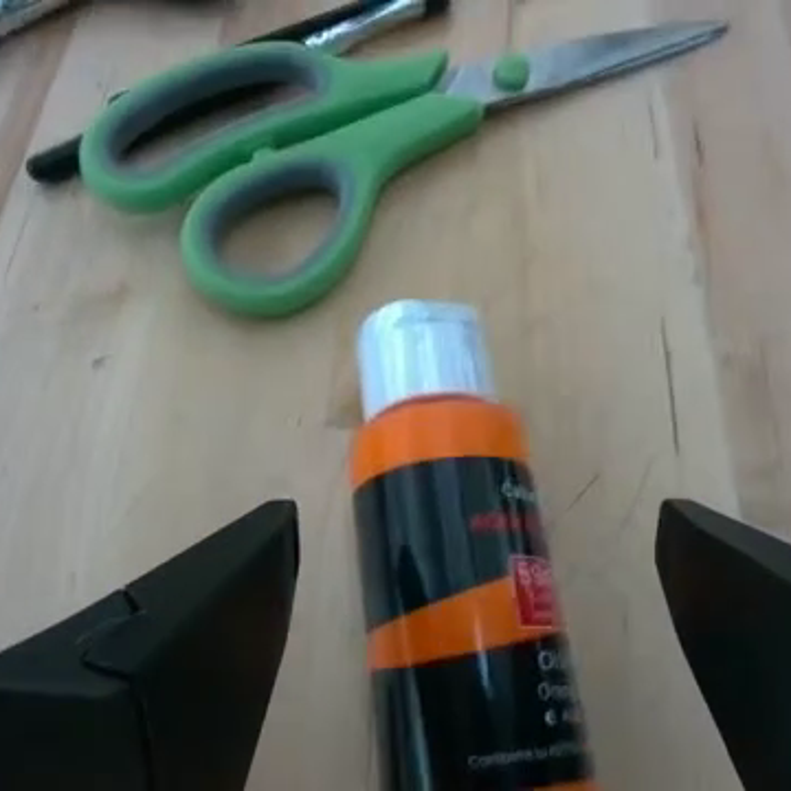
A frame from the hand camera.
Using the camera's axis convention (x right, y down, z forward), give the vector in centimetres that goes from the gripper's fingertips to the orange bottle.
-0.1, 2.4, -0.9
